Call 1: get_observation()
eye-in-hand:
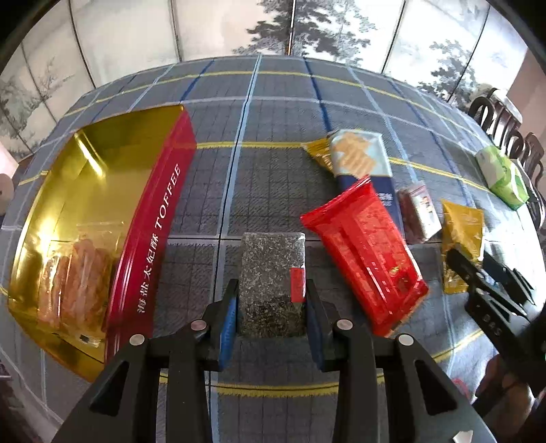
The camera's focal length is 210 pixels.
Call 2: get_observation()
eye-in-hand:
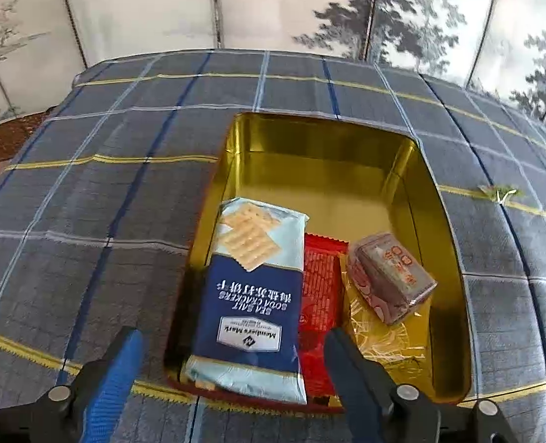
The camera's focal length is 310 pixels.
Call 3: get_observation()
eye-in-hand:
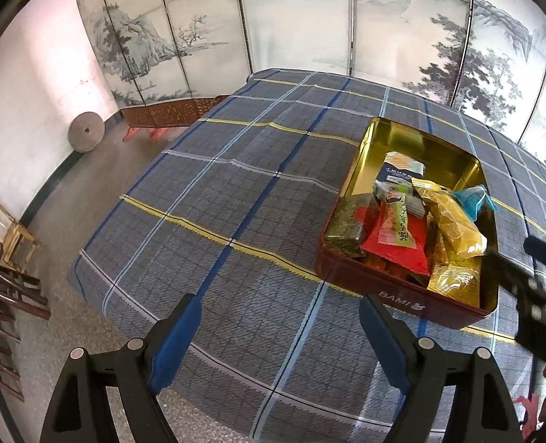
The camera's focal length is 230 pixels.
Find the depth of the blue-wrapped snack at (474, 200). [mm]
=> ~173 mm
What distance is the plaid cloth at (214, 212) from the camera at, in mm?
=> ~260 mm
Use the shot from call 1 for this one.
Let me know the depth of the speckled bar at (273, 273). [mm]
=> ~108 mm
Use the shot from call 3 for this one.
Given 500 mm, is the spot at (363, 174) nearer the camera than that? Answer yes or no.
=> yes
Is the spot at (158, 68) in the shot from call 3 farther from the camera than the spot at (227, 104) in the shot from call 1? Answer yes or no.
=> yes
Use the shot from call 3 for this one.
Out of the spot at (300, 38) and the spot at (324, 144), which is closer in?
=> the spot at (324, 144)
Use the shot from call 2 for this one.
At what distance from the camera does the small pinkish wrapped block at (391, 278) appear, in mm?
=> ~155 mm
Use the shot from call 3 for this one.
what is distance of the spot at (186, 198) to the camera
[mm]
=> ~280 mm
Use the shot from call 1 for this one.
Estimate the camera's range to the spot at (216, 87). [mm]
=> ~269 mm
